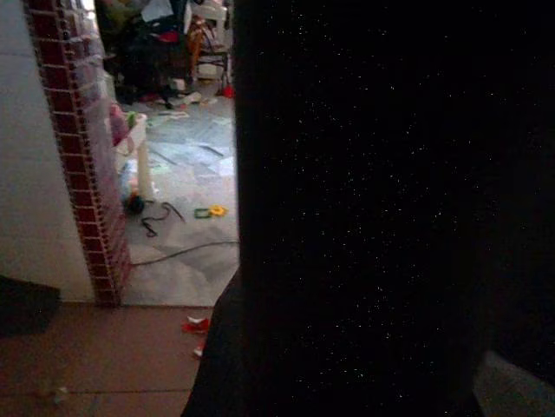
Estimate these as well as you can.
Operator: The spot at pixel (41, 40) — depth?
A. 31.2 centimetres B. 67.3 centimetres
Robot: B
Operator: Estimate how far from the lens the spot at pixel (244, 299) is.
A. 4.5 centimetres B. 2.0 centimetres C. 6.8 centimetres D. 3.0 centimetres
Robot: C
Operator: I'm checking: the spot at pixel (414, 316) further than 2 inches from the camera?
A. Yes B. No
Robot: A
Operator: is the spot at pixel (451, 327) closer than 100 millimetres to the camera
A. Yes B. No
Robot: A
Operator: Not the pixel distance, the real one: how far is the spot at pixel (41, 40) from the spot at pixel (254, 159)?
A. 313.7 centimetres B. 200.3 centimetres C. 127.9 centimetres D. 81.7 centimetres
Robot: D
